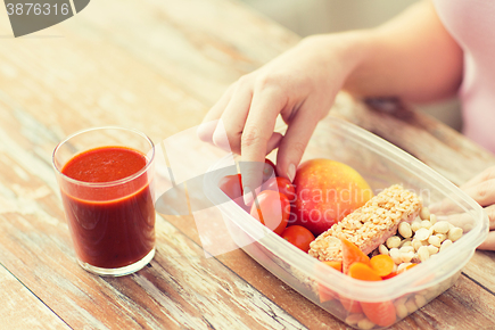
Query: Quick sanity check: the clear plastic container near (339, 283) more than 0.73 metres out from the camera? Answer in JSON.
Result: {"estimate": false}
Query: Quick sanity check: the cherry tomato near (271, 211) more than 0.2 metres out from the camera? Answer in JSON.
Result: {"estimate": true}
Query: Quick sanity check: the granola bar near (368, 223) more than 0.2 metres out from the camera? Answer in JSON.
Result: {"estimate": true}
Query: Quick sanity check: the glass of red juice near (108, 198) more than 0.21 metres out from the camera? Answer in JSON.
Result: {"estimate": true}
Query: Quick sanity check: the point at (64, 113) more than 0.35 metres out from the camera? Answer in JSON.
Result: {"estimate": true}
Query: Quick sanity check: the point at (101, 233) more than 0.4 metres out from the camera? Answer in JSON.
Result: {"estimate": true}
